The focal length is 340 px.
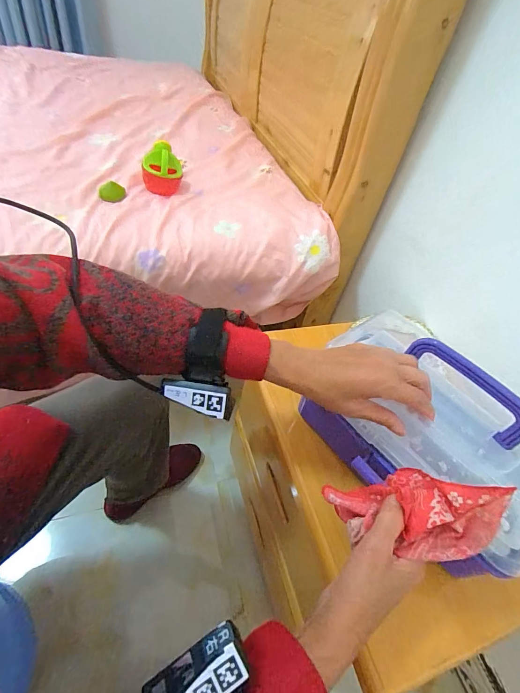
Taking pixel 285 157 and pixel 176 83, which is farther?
pixel 176 83

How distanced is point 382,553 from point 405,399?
0.126 m

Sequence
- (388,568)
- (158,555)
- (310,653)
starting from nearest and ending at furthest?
1. (310,653)
2. (388,568)
3. (158,555)

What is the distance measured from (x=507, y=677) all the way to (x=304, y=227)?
849mm

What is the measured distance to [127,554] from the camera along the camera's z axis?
704 millimetres

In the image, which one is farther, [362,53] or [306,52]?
[306,52]

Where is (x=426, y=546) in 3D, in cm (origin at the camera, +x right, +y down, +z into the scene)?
(13.5, 16.3, 28.3)

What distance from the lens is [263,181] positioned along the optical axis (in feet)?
2.652

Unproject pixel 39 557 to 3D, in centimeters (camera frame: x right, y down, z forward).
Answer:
(-57.4, 54.7, 90.1)

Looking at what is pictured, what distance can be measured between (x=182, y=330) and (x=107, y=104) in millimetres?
1034

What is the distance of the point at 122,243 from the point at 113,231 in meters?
0.028

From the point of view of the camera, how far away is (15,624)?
1.829 ft

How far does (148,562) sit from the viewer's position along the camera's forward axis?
0.696 m

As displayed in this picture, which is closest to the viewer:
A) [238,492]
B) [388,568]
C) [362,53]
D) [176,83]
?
[388,568]

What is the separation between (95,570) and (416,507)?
2.189ft

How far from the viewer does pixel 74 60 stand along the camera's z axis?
4.196ft

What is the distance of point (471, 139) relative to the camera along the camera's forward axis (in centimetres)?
52.2

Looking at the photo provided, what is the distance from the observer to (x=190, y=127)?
1.009 m

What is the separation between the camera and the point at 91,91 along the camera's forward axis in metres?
1.023

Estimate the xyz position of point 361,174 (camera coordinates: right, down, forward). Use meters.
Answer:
(0.196, -0.332, 0.652)

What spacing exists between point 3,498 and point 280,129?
3.600 feet

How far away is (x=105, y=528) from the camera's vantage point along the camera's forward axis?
0.726 metres

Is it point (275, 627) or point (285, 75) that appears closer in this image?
point (275, 627)
